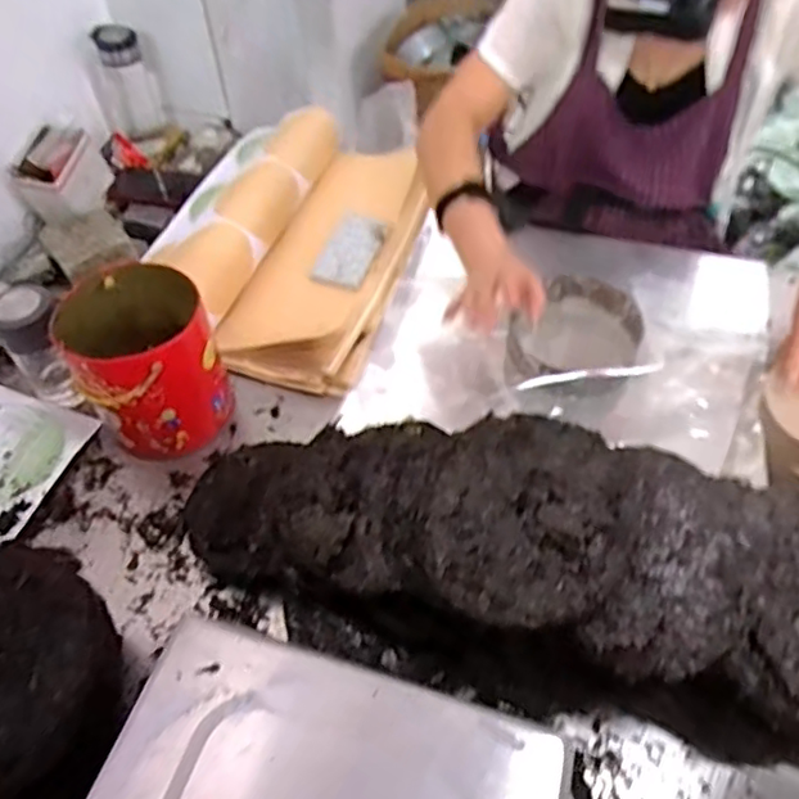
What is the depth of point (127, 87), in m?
1.063
